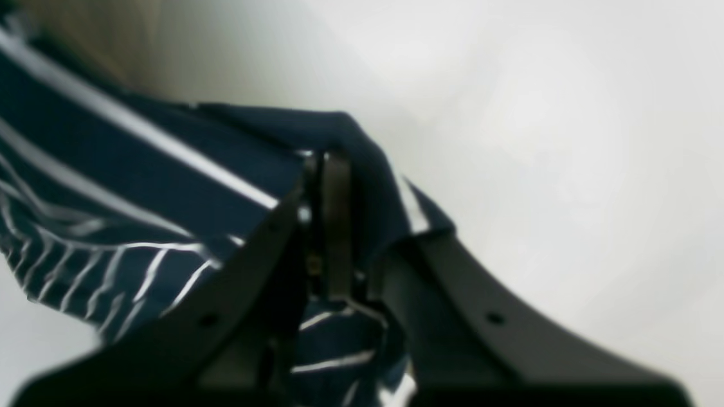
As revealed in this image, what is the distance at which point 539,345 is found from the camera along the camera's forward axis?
54 millimetres

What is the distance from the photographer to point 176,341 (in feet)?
0.173

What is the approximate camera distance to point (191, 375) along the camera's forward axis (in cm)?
4.7

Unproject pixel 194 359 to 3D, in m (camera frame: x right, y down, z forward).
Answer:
(-0.024, 0.022, 0.050)

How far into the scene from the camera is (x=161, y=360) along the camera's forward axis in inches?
1.94

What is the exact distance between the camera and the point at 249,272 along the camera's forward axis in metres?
0.070

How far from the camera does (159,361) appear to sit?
0.049 m

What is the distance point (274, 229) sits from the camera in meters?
0.085

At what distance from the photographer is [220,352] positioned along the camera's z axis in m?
0.053

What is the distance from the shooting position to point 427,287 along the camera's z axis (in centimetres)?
7.2
